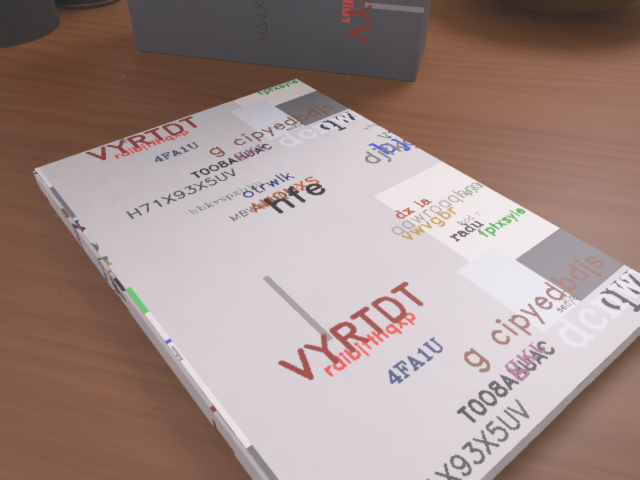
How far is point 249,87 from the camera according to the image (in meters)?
0.316

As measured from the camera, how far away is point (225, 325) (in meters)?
0.170

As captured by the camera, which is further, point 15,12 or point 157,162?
point 15,12

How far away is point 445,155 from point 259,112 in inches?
3.62

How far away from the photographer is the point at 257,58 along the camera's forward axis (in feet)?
1.102

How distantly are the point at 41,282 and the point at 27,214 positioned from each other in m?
0.044

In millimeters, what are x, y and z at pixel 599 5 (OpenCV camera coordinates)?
(189, -159, 377)

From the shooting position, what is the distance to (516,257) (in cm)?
19.4

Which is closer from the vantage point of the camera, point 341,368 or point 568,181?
point 341,368

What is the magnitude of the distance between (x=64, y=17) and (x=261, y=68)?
0.558 feet

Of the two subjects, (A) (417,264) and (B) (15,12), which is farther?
(B) (15,12)

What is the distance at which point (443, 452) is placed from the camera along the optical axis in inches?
5.49

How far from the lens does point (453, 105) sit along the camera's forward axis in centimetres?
30.1

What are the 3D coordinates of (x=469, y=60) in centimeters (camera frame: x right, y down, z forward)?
(9.3, -11.1, 34.5)

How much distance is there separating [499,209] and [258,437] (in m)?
0.127

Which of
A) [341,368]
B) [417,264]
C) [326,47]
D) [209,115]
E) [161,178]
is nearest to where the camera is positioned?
[341,368]

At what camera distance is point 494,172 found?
0.252 m

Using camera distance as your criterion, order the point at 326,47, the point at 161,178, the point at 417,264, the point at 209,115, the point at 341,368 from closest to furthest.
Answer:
1. the point at 341,368
2. the point at 417,264
3. the point at 161,178
4. the point at 209,115
5. the point at 326,47

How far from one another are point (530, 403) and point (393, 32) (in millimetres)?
222

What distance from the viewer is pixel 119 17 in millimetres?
399

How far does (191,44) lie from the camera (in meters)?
0.341

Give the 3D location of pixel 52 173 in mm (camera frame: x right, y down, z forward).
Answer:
(-111, -28, 231)

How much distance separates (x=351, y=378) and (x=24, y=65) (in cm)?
29.8
